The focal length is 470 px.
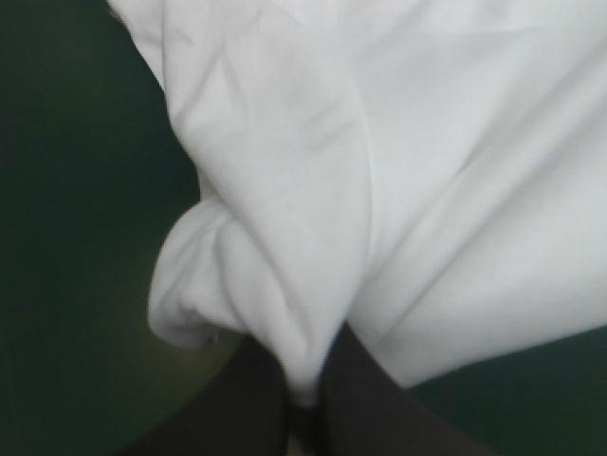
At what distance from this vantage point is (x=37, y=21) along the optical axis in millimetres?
261

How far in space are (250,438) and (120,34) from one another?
24.4cm

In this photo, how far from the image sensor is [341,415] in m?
0.068

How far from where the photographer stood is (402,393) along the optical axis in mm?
75

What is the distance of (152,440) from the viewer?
0.061 meters

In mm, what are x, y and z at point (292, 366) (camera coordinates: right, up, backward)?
(-1, -30, -89)

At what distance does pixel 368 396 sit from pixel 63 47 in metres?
0.259

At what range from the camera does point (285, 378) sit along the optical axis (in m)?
0.088

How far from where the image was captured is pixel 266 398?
7.3cm

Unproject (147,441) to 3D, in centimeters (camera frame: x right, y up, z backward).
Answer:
(-2.0, -3.0, -6.1)

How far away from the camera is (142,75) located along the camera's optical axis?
0.251m

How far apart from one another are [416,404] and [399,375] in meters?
0.075

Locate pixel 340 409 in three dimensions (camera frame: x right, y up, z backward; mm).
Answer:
(6, -30, -69)

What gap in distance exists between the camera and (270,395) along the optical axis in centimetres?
7.4

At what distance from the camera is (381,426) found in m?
0.065
